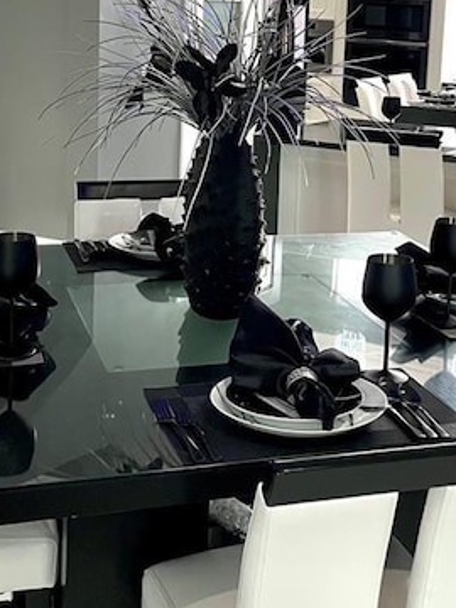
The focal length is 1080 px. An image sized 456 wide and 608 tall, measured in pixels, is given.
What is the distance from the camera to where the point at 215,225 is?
230 cm

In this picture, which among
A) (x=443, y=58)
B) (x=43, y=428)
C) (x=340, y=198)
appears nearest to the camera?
(x=43, y=428)

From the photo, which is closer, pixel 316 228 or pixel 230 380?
pixel 230 380

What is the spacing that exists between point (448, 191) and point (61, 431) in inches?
136

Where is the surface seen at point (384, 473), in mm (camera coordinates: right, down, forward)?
(199, 212, 1396)

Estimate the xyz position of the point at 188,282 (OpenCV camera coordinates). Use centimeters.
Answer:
(-9, -5, 237)

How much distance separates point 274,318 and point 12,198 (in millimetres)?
4628

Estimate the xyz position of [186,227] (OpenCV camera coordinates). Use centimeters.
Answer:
(-9, -17, 233)

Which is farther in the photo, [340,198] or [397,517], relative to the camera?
[340,198]

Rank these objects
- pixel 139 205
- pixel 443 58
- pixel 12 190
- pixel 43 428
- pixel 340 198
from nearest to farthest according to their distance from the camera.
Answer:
pixel 43 428, pixel 139 205, pixel 340 198, pixel 12 190, pixel 443 58

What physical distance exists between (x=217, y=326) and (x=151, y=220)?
65 centimetres

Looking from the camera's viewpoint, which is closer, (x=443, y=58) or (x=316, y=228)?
(x=316, y=228)

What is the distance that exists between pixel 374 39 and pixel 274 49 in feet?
20.9

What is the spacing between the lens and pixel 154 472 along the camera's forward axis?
5.22 ft

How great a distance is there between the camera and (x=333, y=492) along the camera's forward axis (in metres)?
1.38

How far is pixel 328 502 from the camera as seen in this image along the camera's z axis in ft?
4.57

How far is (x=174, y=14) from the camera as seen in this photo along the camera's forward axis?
16.7ft

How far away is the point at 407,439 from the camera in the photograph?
169 centimetres

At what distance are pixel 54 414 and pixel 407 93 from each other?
235 inches

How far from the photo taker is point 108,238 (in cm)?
293

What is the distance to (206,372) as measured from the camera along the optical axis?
2007 mm

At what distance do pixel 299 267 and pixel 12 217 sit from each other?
3723 millimetres

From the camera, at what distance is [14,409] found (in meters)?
1.82
